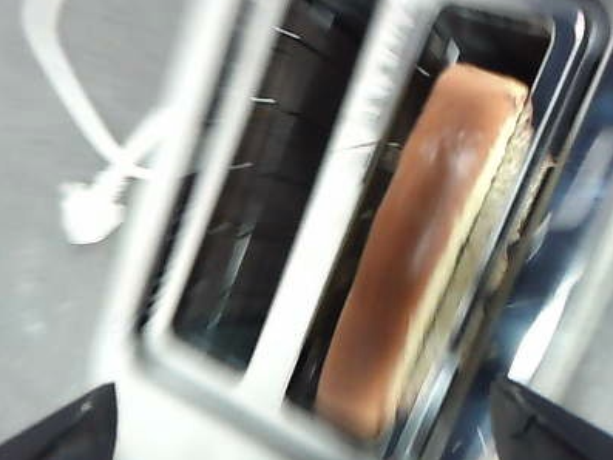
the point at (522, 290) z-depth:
203 millimeters.
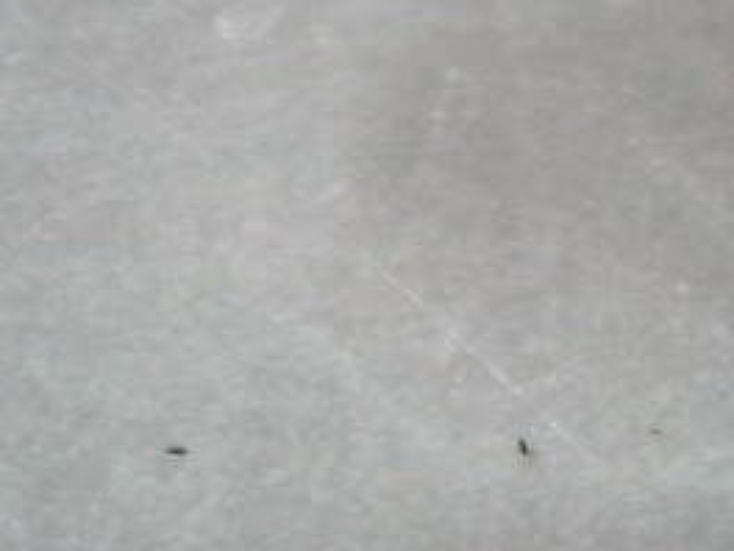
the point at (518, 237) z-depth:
321 millimeters.
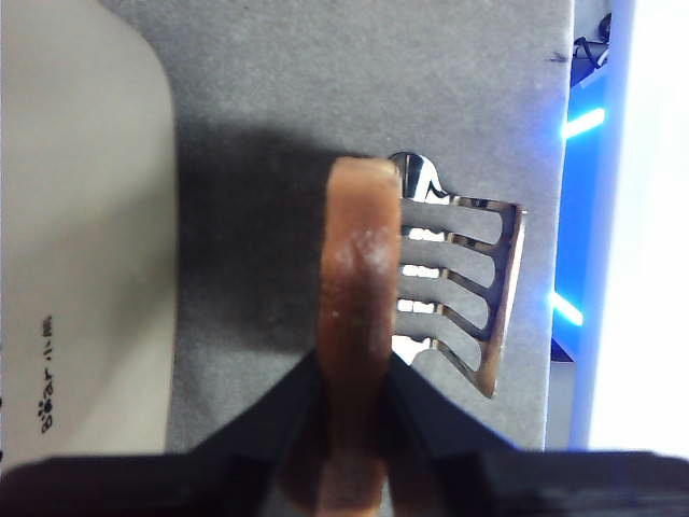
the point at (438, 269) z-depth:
255 millimeters.
